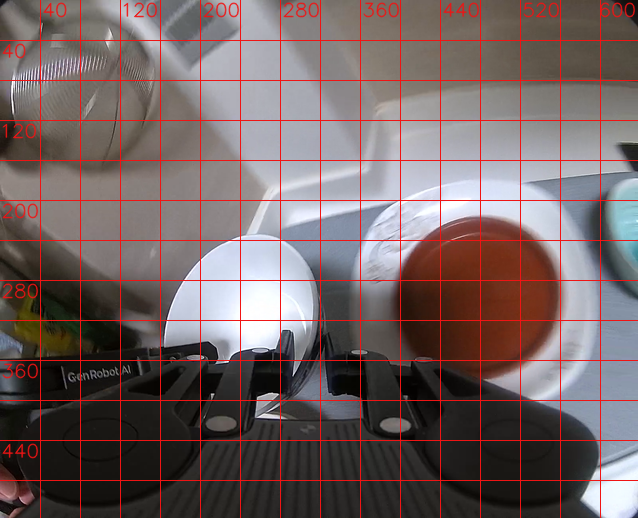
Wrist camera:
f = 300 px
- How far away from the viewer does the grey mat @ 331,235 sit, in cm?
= 36.5
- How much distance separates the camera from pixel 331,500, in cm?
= 3.7
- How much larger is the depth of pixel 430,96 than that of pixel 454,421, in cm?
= 29.9
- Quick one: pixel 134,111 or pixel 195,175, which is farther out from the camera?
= pixel 195,175
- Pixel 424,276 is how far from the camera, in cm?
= 26.2
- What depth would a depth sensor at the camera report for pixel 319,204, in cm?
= 39.4
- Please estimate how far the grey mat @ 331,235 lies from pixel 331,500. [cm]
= 33.9
